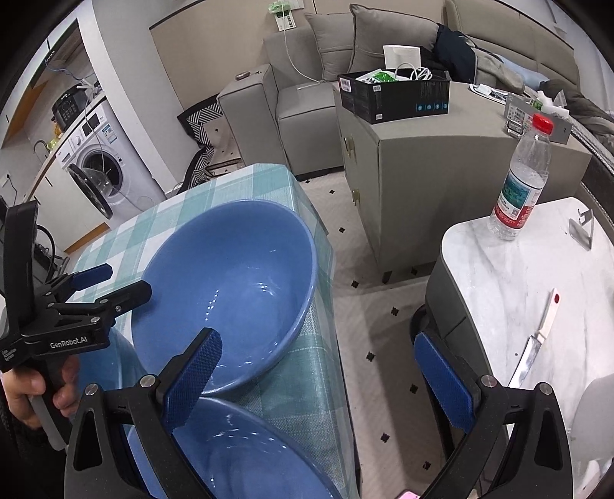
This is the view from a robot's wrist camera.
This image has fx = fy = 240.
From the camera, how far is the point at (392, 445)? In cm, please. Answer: 45.1
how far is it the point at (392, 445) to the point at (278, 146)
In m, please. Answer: 1.112
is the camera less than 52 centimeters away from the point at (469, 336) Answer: Yep
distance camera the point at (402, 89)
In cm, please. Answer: 28.2
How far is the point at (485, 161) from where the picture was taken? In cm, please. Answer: 31.8
